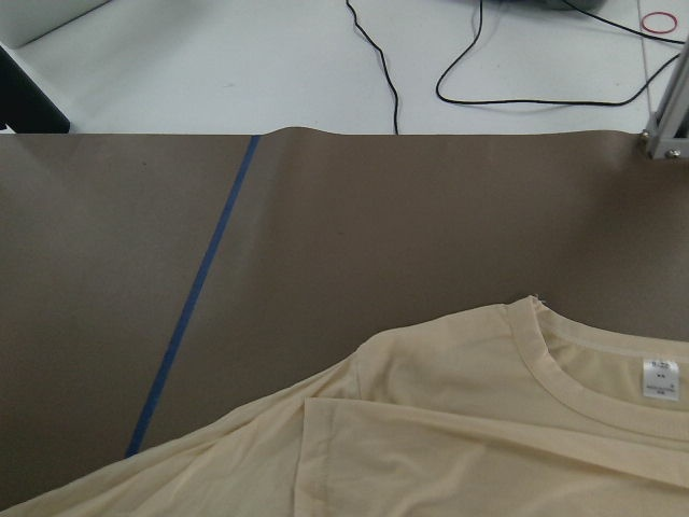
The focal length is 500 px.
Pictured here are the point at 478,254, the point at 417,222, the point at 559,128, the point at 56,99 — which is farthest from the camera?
the point at 56,99

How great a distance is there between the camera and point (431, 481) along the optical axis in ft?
1.051

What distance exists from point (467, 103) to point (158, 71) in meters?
0.501

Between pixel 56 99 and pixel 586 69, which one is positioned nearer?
pixel 586 69

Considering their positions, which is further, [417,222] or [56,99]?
[56,99]

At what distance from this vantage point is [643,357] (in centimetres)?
33.3

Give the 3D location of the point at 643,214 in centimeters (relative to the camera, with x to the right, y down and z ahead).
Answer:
(23.2, -3.3, 38.7)

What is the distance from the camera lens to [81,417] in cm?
40.2

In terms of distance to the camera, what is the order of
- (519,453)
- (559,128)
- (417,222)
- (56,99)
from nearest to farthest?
(519,453) < (417,222) < (559,128) < (56,99)

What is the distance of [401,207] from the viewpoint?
0.442 meters

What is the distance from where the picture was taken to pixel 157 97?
77.0cm

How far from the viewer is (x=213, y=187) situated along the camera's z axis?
1.652 ft

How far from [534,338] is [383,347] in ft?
0.347

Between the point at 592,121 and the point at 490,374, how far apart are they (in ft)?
1.249

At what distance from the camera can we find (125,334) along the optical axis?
434 mm

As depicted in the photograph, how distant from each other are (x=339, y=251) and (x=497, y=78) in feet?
1.209

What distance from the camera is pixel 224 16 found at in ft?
2.782

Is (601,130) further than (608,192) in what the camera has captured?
Yes

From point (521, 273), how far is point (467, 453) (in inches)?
5.62

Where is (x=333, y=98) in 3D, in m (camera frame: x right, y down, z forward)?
(-0.017, -0.218, 0.687)

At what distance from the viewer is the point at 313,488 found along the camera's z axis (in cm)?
33.3

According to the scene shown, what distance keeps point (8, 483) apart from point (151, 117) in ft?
1.738

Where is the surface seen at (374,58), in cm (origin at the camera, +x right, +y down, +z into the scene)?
(4.0, -28.4, 71.3)
